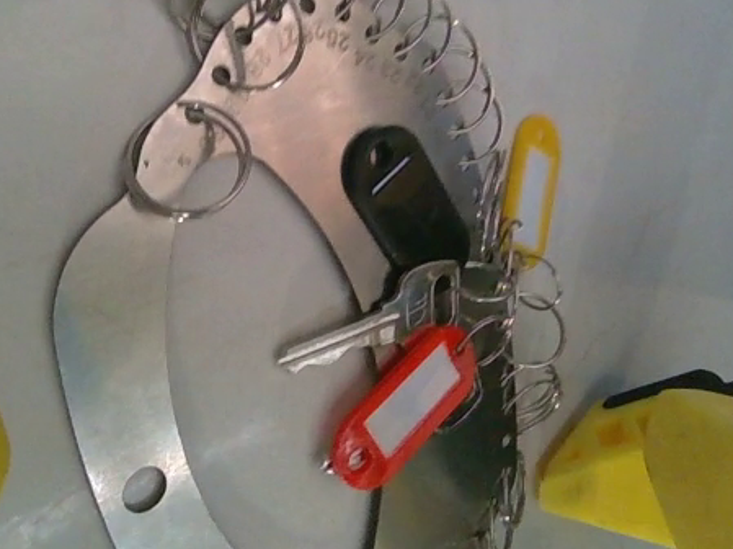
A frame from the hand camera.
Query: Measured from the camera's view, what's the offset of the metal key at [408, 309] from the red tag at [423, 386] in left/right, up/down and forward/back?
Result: Left by 4 mm / up by 20 mm / back by 1 mm.
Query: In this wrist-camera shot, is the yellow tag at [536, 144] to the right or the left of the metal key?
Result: Right.
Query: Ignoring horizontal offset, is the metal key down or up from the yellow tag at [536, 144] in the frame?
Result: Down.
